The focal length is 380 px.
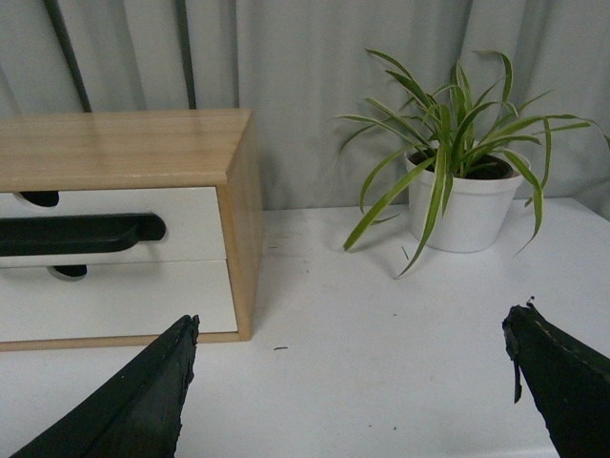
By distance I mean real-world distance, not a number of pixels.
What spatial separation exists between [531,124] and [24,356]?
753mm

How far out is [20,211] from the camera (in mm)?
339

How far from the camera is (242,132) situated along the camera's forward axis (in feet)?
1.458

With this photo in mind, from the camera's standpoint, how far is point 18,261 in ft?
1.187

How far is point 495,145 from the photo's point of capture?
559 mm

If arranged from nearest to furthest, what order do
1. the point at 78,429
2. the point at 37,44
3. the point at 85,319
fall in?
1. the point at 78,429
2. the point at 85,319
3. the point at 37,44

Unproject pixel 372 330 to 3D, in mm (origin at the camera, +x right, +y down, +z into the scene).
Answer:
(80, 116, 454)

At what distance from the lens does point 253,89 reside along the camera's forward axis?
1.904 ft

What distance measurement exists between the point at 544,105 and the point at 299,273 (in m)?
0.470

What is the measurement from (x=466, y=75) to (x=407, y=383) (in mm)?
449

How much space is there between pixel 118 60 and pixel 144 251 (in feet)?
1.104

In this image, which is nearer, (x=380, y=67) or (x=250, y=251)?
(x=250, y=251)

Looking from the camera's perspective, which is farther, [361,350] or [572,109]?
[572,109]

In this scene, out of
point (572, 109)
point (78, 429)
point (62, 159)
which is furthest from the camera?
point (572, 109)

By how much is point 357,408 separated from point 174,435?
317 millimetres

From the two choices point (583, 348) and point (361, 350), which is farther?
point (361, 350)

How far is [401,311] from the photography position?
482 mm

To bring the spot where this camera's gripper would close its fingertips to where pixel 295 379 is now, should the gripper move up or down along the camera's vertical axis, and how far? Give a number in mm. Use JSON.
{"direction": "down", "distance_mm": 130}

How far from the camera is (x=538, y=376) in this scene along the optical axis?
0.088 meters

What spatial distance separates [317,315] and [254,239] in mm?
130

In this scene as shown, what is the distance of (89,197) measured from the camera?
13.18 inches

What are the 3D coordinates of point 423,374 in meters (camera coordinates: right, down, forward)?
(0.125, 0.149, 0.400)

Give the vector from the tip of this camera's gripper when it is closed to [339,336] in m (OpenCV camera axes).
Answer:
(0.033, 0.098, 0.347)

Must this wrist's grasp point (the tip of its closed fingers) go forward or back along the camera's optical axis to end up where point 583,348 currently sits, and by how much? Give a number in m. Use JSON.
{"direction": "back", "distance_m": 0.021}

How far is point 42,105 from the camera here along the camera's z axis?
22.16 inches

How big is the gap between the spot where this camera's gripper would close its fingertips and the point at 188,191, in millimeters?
267

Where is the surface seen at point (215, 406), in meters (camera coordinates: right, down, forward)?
(-0.088, 0.170, 0.371)
